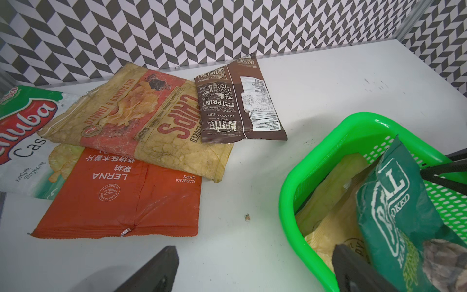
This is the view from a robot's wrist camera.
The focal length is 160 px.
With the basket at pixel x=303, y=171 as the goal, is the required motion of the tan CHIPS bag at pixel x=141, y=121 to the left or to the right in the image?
Right.
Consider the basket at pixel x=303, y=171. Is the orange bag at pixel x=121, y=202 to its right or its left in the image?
Left.
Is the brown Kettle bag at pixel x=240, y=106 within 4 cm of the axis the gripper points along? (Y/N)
Y.
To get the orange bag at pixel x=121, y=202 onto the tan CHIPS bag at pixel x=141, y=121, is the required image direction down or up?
Up.
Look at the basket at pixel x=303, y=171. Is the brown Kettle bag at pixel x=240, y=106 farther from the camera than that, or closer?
Farther.
